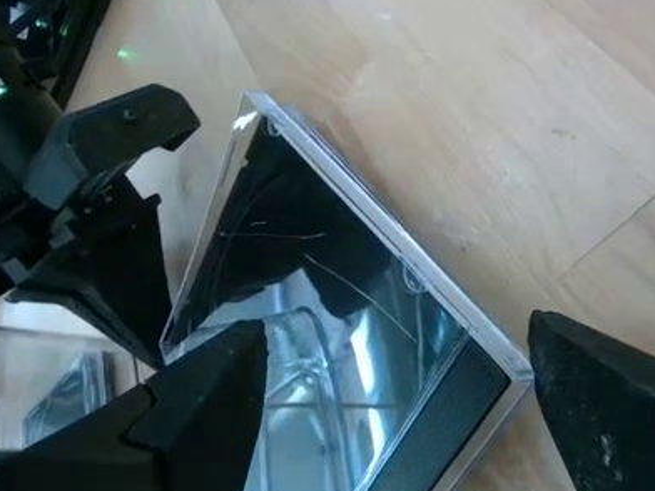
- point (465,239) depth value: 0.15 metres
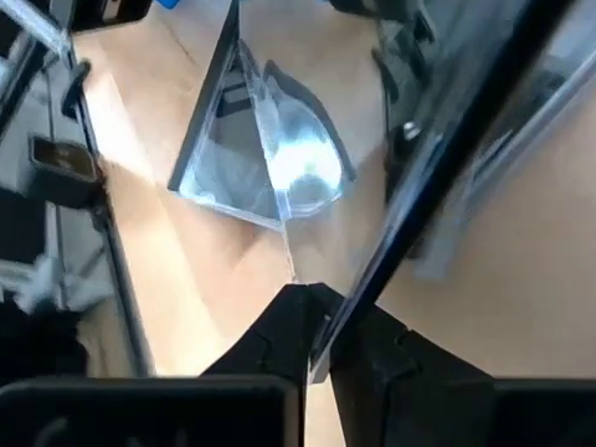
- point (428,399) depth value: 0.05 metres
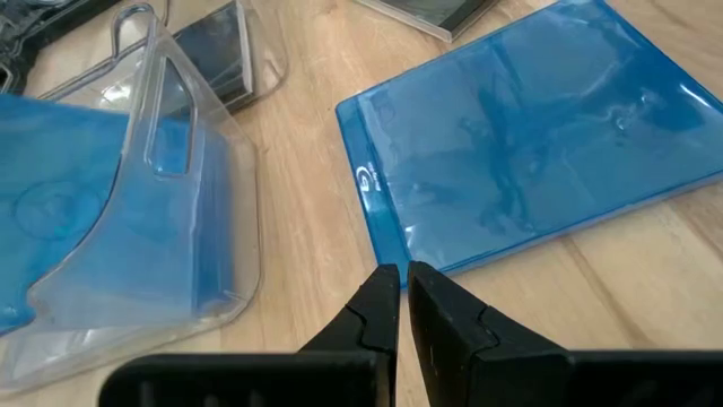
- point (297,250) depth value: 0.22 metres
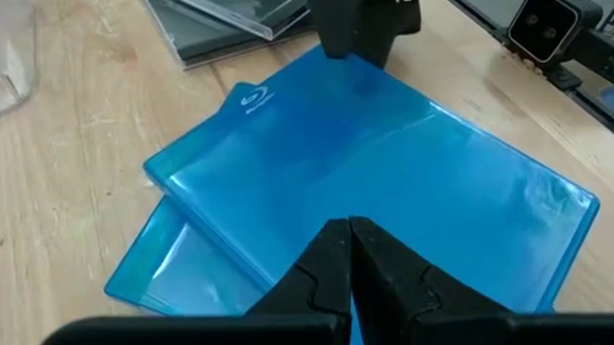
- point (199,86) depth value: 0.28 metres
